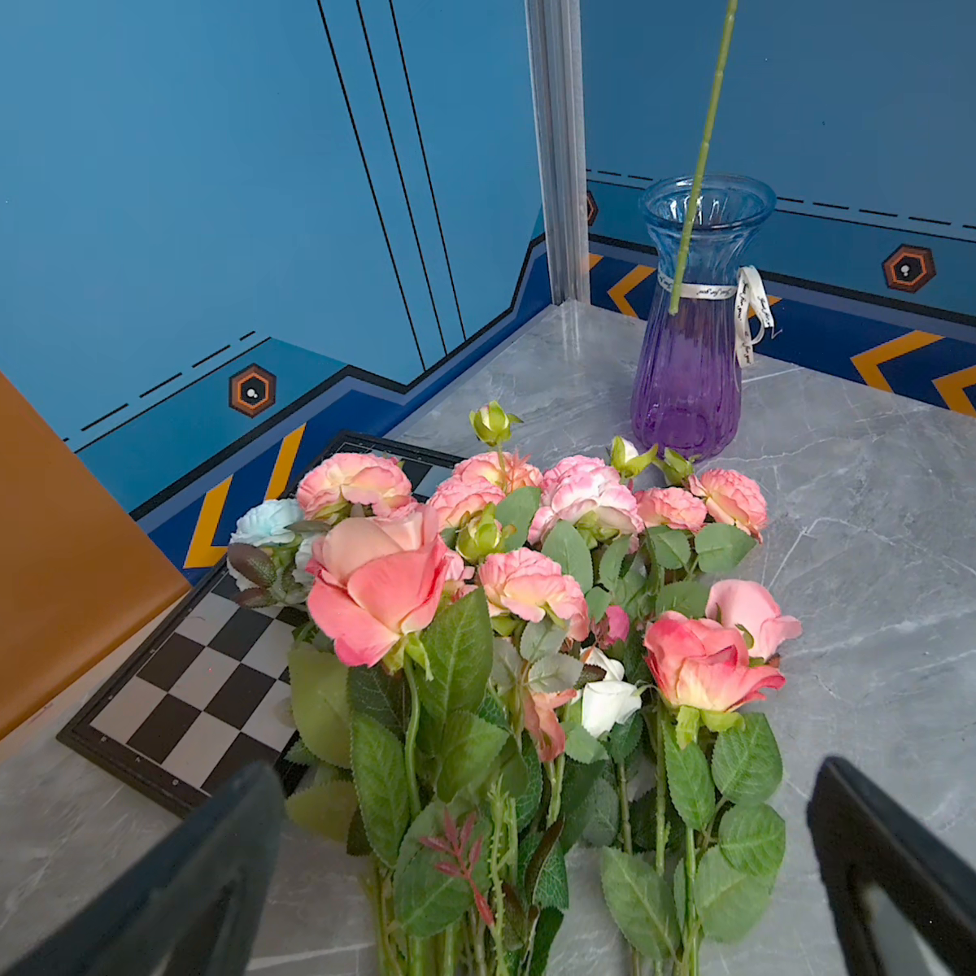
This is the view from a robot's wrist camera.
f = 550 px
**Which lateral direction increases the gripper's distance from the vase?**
left

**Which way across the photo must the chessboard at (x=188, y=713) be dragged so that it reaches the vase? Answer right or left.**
right

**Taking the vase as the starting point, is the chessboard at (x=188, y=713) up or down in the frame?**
down

